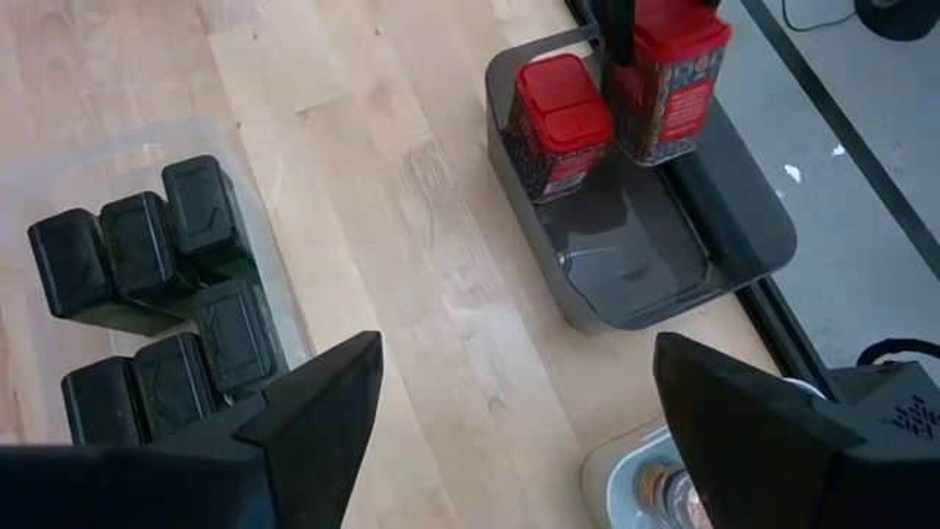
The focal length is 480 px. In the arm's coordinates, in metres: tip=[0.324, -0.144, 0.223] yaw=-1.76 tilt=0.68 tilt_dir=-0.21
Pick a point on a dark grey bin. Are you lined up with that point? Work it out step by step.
Dark grey bin: at (691, 241)
Going straight down, the gripper lands at: (482, 398)
Gap right in the image ~ 0.161 m
Gap up in the image ~ 0.117 m
Image right, in the arm's axes = (cos(yaw), sin(yaw)) = (cos(-1.76), sin(-1.76)) = (-0.188, -0.982)
Image up, in the arm's axes = (-sin(yaw), cos(yaw)) = (0.982, -0.188)
Move = gap right * image right + gap up * image up = 0.161 * (-0.188, -0.982) + 0.117 * (0.982, -0.188) = (0.085, -0.180) m
Goal = tip + move = (0.324, -0.144) + (0.085, -0.180) = (0.409, -0.324) m
Length of the move = sqrt(0.085**2 + (-0.180)**2) = 0.199 m
Lined up (within 0.02 m)? 0.199 >= 0.02, so no
